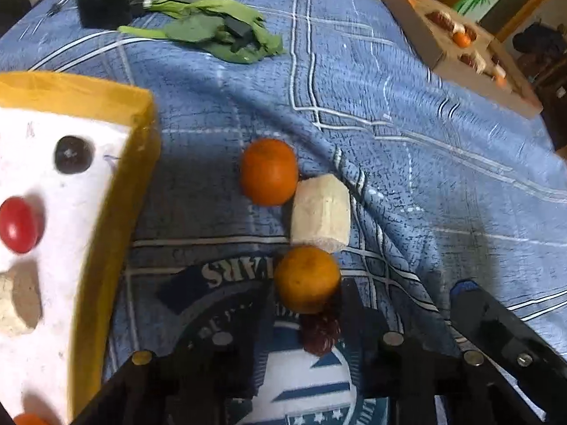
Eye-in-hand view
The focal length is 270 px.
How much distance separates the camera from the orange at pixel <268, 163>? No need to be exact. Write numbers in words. one hundred twenty-eight millimetres
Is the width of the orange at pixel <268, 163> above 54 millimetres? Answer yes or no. no
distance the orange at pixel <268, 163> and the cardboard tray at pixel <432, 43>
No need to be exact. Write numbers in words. two hundred seventy-three millimetres
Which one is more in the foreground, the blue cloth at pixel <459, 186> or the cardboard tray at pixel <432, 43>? the blue cloth
